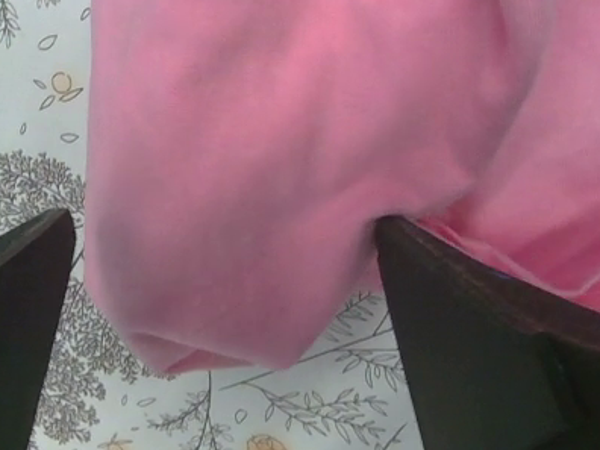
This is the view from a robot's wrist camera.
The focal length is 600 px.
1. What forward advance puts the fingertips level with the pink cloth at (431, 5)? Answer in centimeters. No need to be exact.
3 centimetres
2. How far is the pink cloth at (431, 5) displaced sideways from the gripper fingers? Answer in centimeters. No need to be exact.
5 centimetres to the right
